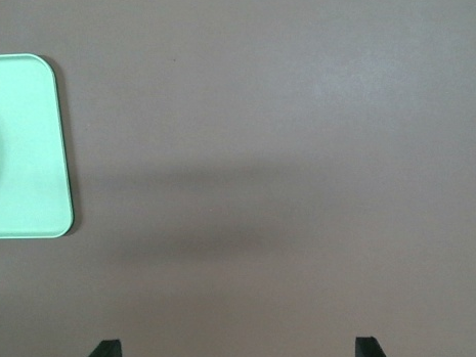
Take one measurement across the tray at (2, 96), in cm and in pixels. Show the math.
Actual span ≈ 27.2 cm
Opposite edges: (4, 55), (4, 237)
Span in pixels = 237 − 55 = 182 px
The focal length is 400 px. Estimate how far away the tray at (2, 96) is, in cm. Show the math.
Distance from the camera = focal length × actual span / span in pixels = 400 × 27.2 / 182 = 59.8 cm
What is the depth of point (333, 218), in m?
0.573
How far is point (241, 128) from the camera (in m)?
0.553
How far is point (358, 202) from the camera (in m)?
0.565
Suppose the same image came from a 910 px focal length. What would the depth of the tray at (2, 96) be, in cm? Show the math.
Distance from the camera = focal length × actual span / span in pixels = 910 × 27.2 / 182 = 136.0 cm
